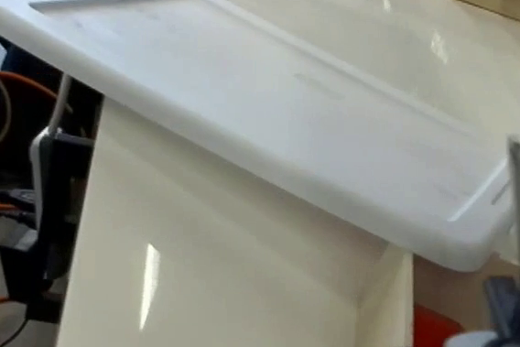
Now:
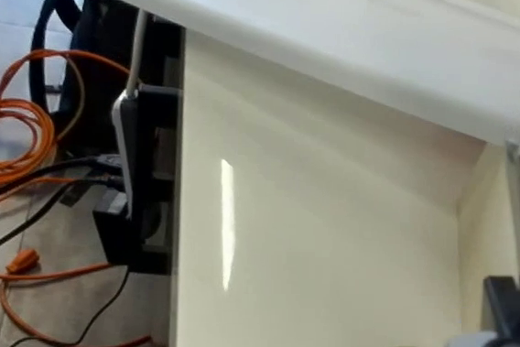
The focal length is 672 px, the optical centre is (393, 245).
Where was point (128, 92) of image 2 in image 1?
[50, 130]
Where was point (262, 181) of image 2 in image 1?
[161, 259]
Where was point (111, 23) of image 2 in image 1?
hidden
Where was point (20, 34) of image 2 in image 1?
out of view
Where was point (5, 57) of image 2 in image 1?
out of view
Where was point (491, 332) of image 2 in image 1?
on the gripper
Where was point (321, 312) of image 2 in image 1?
out of view
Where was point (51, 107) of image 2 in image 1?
out of view
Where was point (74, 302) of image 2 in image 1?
out of view
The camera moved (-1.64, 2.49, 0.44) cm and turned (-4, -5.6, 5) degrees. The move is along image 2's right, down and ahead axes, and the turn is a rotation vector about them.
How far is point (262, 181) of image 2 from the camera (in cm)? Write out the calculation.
Same point in image 1: (161, 259)
Lens distortion: small
Corrected for the turn = (161, 259) rotated by (4, 5.6, -5) degrees = (232, 229)
Parallax in y = 229 - 181 = 48 px
Pixels from centre = 229 - 245 = -16 px
Depth = (focal length * move down - pixels from centre * move ahead) / parallax = (672 * 2.49 - (-16) * 0.44) / 48 = (1673.28 - (-7.04)) / 48 = 1680.32 / 48 = 35.0 cm
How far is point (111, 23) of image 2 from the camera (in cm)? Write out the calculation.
Same point in image 1: hidden, so can't triangulate
Estimated depth ~ 139.0 cm
